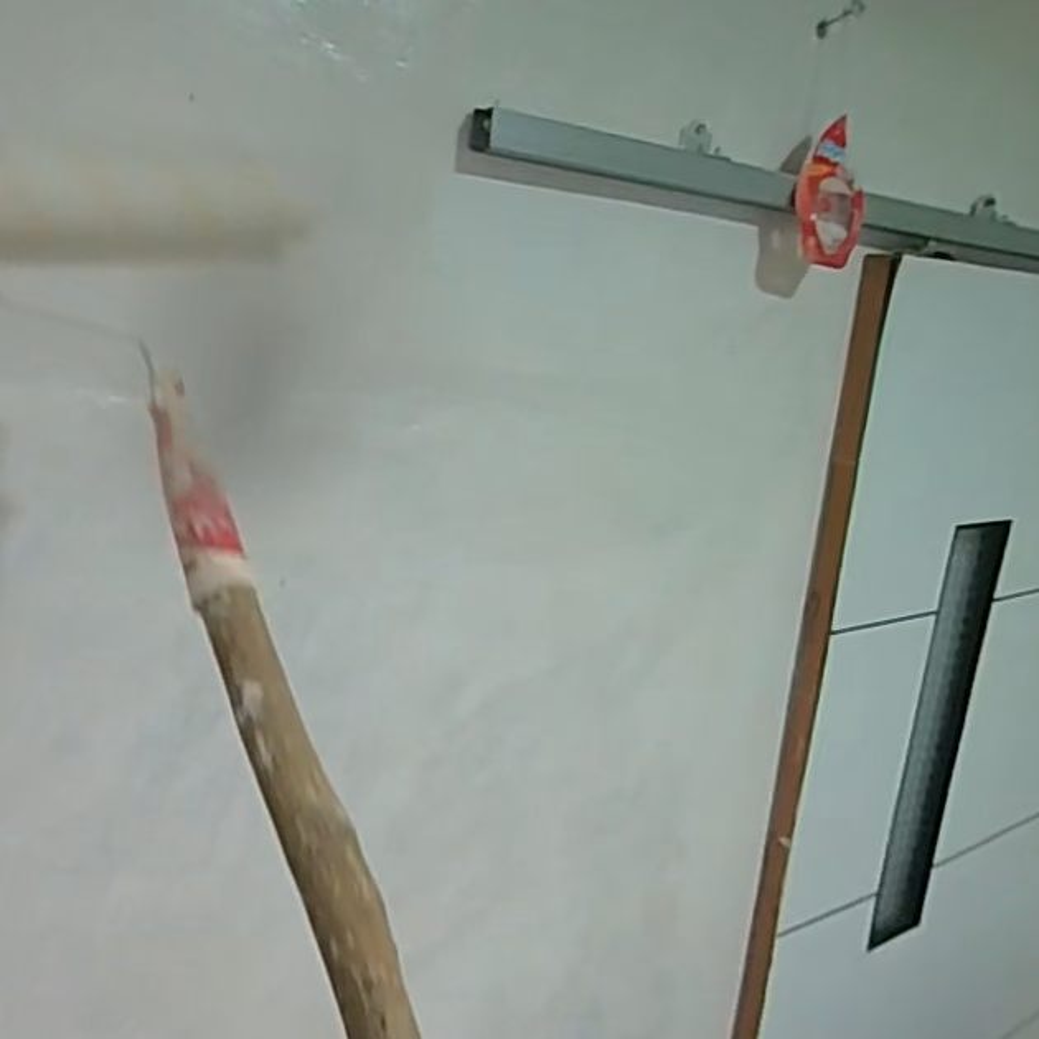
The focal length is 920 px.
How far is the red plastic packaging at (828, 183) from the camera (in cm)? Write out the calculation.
Edge pixels: (835, 119), (834, 269)
Actual span ≈ 13.8 cm
Apparent span = √((835 − 834)² + (269 − 119)²) = 150 px
Distance from the camera = focal length × actual span ÷ apparent span = 920 × 13.8 ÷ 150 = 84.6 cm
